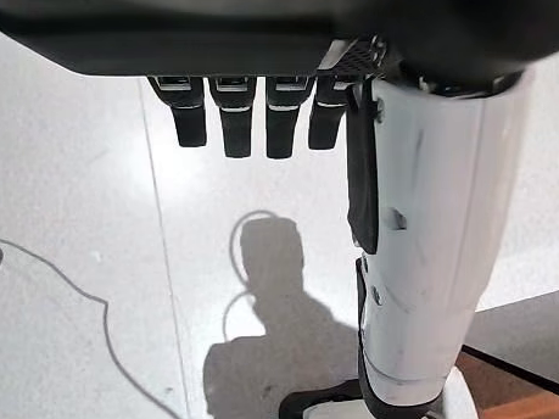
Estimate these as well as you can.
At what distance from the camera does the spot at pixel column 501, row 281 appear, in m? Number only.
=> 0.506
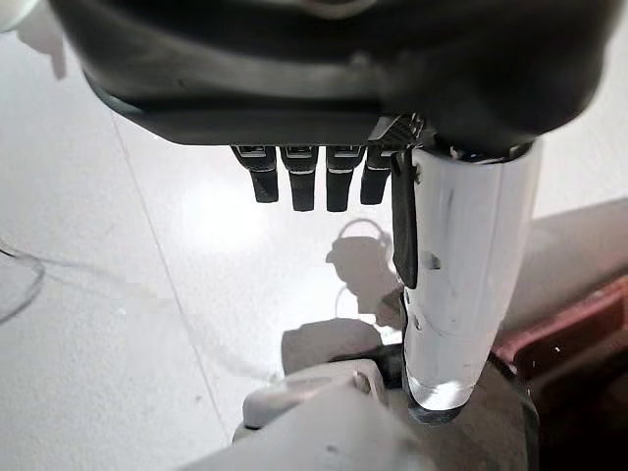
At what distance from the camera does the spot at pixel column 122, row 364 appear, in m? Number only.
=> 0.514
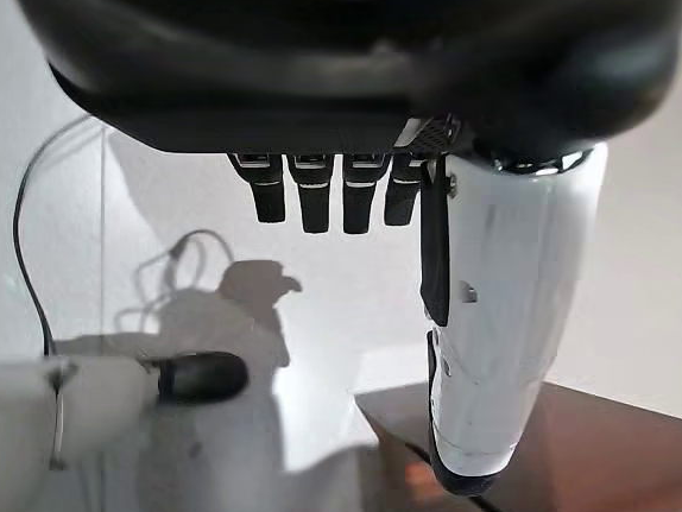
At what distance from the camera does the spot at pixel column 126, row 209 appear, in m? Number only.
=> 0.477
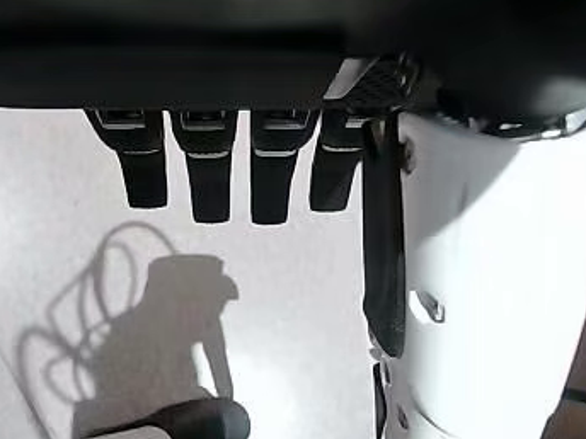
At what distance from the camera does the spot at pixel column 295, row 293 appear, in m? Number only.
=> 0.522
